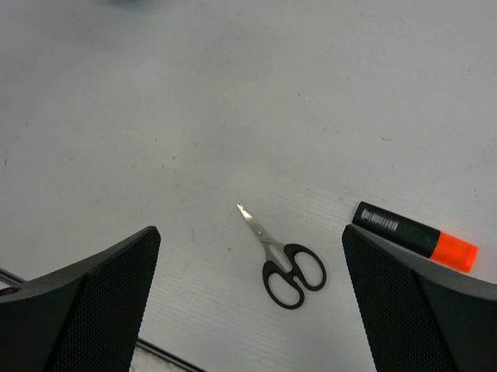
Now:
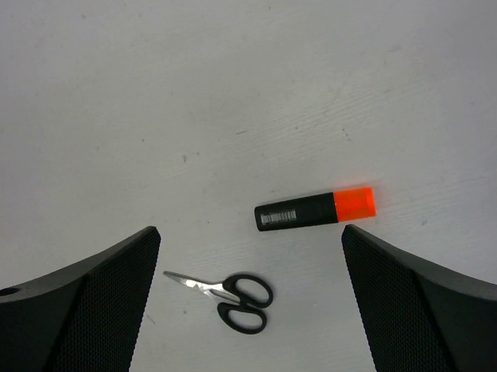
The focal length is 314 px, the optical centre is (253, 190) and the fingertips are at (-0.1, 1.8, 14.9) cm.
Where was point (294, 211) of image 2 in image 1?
[397, 223]
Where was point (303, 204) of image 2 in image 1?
[409, 224]
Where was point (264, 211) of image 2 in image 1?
[369, 208]
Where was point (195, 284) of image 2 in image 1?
[258, 230]
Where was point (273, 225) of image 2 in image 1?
[370, 224]
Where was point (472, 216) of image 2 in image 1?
out of view
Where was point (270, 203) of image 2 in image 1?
[377, 206]
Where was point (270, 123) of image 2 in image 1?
[415, 148]
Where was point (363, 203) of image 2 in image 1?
[464, 256]
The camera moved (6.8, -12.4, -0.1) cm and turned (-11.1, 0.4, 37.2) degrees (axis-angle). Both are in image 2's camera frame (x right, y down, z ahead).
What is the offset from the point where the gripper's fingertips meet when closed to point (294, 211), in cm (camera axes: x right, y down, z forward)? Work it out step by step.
Same point in image 1: (397, 223)
Lens distortion: small
Corrected for the turn = (397, 223) rotated by (11.1, -0.4, -37.2) degrees = (369, 71)
Parallax in y = 71 - 211 = -140 px
Pixels from centre = 71 - 190 = -119 px
Depth = (focal length × move down - pixels from centre × move ahead) / parallax = (314 × (-12.4) - (-119) × (-0.1)) / (-140) = (-3893.6 - 11.9) / (-140) = -3905.5 / (-140) = 27.9 cm
Right of the camera = (x - centre x) × depth / focal length = (294 - 253) × 27.9 / 314 = 3.6 cm
Down from the camera = (y - centre y) × depth / focal length = (211 - 190) × 27.9 / 314 = 1.9 cm
From the fingertips = (right, down, depth) - fingertips = (3.6, 1.9, 27.9) - (-0.1, 1.8, 14.9) = (3.7, 0.1, 13.0) cm
Is that point where the fingertips would close? no
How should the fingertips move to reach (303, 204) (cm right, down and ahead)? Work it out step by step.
Same point in image 1: (409, 224)
Lens distortion: small
Corrected for the turn = (409, 224) rotated by (11.1, -0.4, -37.2) degrees = (380, 64)
Parallax in y = 64 - 204 = -140 px
Pixels from centre = 64 - 190 = -126 px
Depth = (focal length × move down - pixels from centre × move ahead) / parallax = (314 × (-12.4) - (-126) × (-0.1)) / (-140) = (-3893.6 - 12.6) / (-140) = -3906.2 / (-140) = 27.9 cm
Right of the camera = (x - centre x) × depth / focal length = (303 - 253) × 27.9 / 314 = 4.4 cm
Down from the camera = (y - centre y) × depth / focal length = (204 - 190) × 27.9 / 314 = 1.2 cm
From the fingertips = (right, down, depth) - fingertips = (4.4, 1.2, 27.9) - (-0.1, 1.8, 14.9) = (4.5, -0.6, 13.0) cm
Is that point where the fingertips would close? no
